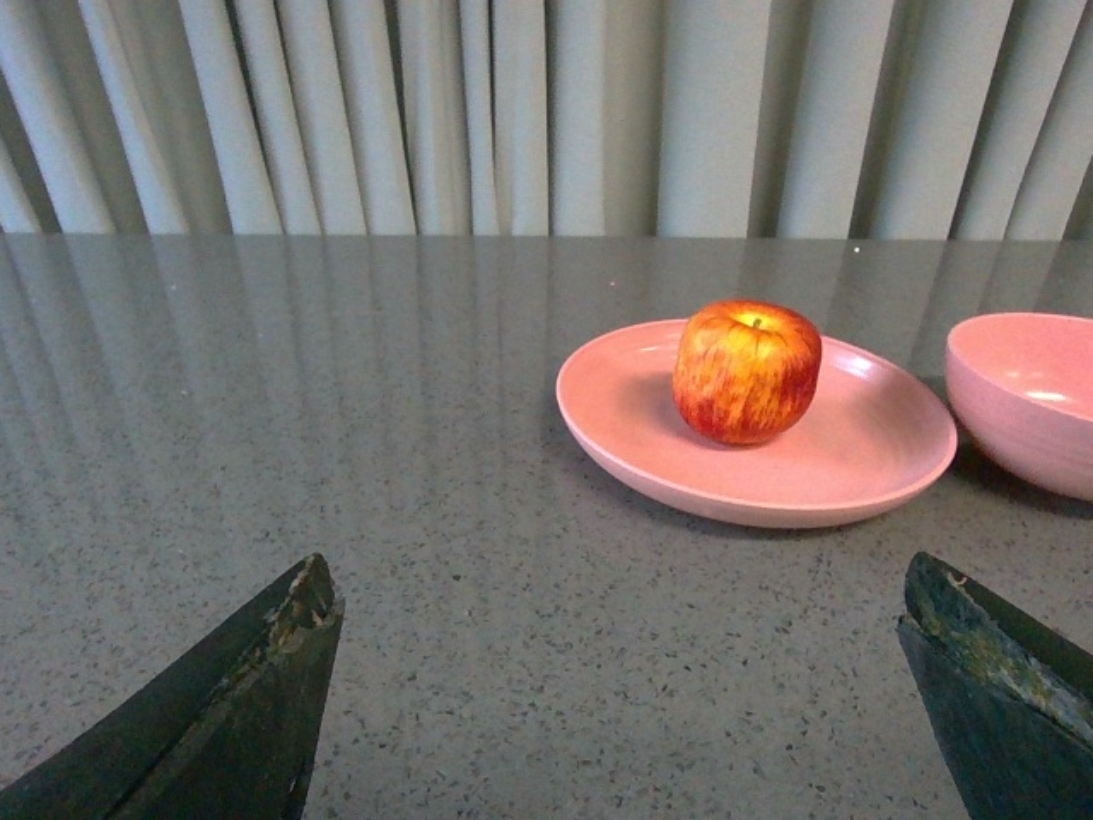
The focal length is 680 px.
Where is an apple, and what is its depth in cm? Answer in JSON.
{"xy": [745, 374], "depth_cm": 30.9}
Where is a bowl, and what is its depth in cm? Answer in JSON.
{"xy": [1018, 368], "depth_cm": 37.5}
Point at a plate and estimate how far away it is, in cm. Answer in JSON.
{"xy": [875, 439], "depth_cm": 34.6}
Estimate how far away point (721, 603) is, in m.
0.254
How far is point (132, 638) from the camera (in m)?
0.239
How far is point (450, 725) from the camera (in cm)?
20.9
